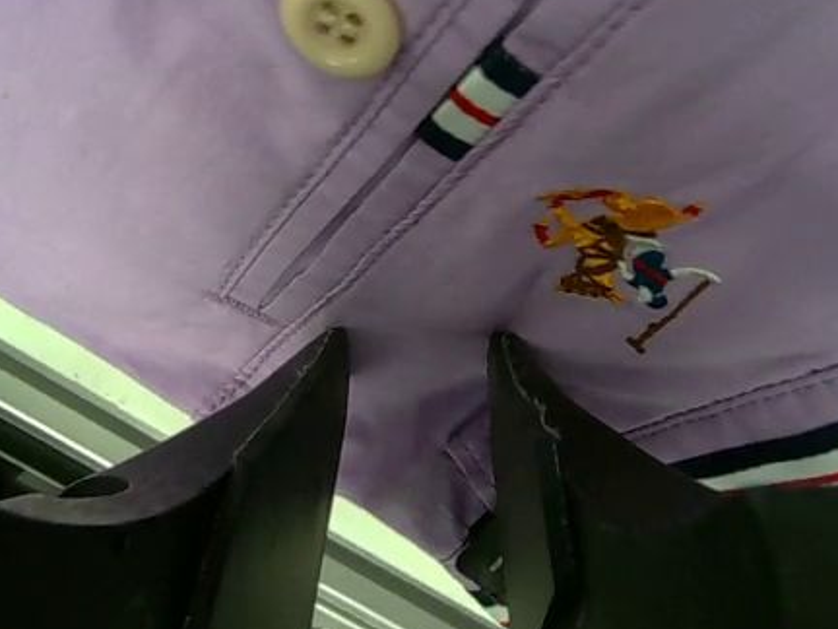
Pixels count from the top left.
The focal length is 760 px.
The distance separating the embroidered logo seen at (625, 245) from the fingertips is 4.9 centimeters.
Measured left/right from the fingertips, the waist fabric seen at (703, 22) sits 3.7 centimeters right.
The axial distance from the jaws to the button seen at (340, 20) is 0.9 centimeters.
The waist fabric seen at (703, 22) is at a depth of 9.1 centimeters.
